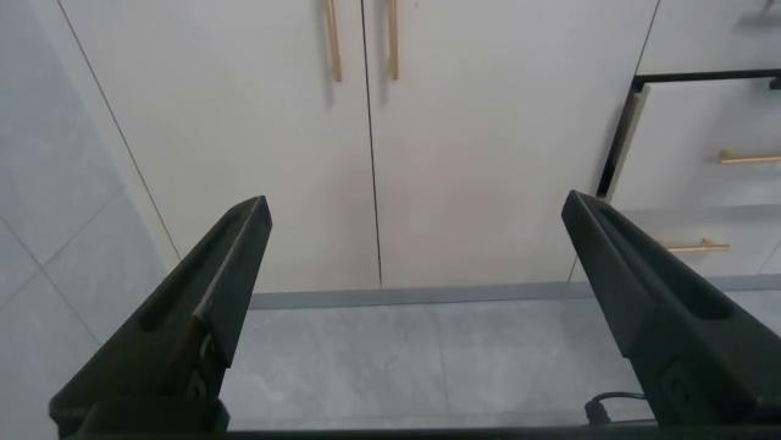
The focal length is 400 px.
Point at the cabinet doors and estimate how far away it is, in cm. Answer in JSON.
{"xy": [360, 110], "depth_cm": 59.6}
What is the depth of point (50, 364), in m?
0.50
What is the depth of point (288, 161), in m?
0.64
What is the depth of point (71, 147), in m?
0.55
